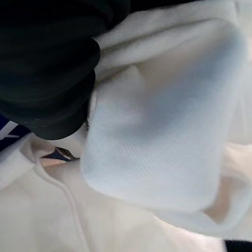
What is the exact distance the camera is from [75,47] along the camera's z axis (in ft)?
0.224

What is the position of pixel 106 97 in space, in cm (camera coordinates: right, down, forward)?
(-0.7, -1.1, 6.5)

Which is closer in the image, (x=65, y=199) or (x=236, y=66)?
(x=236, y=66)

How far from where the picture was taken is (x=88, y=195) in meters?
0.159

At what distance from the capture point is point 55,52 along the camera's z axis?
5.5 centimetres

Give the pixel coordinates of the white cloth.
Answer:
(163, 132)

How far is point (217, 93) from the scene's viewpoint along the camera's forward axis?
7.3cm

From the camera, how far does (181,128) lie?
0.067 meters

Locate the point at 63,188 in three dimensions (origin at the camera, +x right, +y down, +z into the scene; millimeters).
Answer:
(-59, 59, 152)

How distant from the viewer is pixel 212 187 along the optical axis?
0.064 meters

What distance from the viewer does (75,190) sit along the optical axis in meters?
0.154

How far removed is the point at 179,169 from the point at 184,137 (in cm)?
1.3

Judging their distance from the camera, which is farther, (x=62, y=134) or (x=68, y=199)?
(x=68, y=199)

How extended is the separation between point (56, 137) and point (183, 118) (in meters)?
0.055

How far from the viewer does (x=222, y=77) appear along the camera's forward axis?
0.242ft

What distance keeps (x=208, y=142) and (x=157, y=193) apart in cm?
3.0

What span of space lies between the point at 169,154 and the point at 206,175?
0.016 meters
